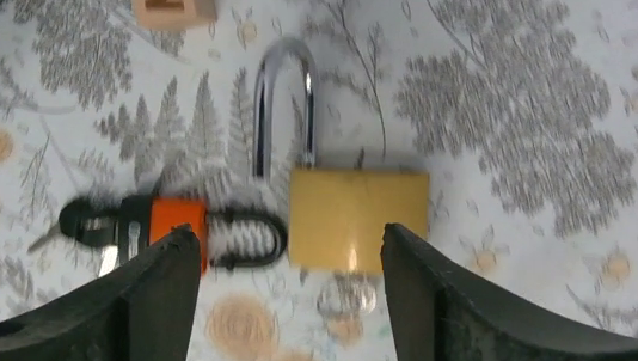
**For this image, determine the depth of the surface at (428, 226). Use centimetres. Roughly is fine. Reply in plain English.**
The surface at (428, 226) is at a depth of 26 centimetres.

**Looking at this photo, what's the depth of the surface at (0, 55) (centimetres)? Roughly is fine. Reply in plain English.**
Measured from the camera, the surface at (0, 55) is 27 centimetres away.

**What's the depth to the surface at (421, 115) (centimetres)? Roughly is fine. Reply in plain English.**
The distance from the camera to the surface at (421, 115) is 25 centimetres.

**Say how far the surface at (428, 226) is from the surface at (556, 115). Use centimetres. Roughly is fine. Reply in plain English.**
The straight-line distance between the surface at (428, 226) and the surface at (556, 115) is 8 centimetres.

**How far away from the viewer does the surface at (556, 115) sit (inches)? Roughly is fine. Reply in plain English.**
The surface at (556, 115) lies at roughly 10 inches from the camera.

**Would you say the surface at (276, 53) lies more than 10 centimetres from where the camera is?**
yes

